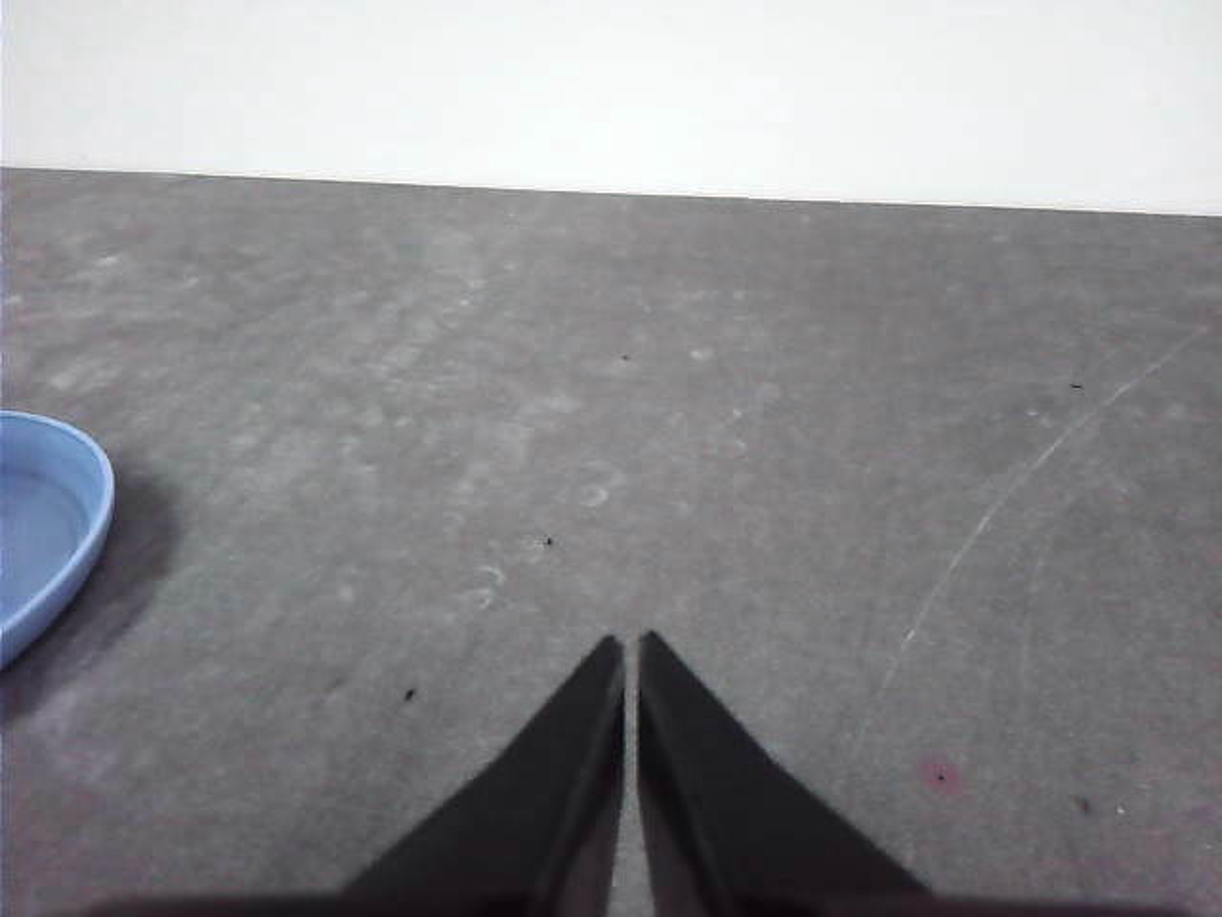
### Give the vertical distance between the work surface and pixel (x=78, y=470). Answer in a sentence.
It's 1.8 centimetres up.

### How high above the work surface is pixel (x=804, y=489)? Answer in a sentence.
It's 0.0 centimetres up.

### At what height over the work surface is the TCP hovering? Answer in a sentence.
I'd estimate 11.8 centimetres.

